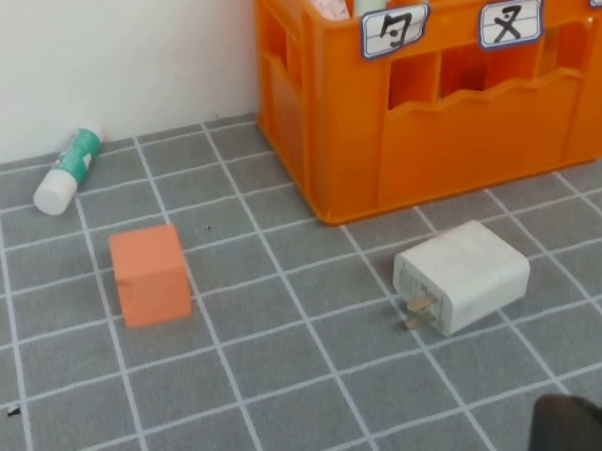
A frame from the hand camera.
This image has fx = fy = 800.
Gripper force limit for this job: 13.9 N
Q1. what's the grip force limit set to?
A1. The grip force limit is 13.9 N.

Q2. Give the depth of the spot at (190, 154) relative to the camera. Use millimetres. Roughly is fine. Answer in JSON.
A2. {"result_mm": 563}

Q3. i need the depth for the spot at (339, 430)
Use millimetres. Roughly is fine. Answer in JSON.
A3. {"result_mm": 372}

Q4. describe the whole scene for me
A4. A grey tiled surface with white grout lines meets a white wall at the back. An orange plastic crate with labels on its rim stands at the upper right, with a white plug-in power adapter in front of it. To the left are an orange block and a green-and-white tube lying on its side, and a dark shape pokes in at the bottom right corner.

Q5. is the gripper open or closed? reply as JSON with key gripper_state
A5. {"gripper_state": "can't tell"}

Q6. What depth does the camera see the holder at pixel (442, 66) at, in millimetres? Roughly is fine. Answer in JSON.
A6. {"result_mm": 457}

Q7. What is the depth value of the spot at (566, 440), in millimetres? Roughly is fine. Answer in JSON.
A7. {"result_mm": 96}

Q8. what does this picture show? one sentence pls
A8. A wrist-camera view of a grey tiled surface with an orange crate, a white power adapter, an orange block and a green-and-white tube on it.

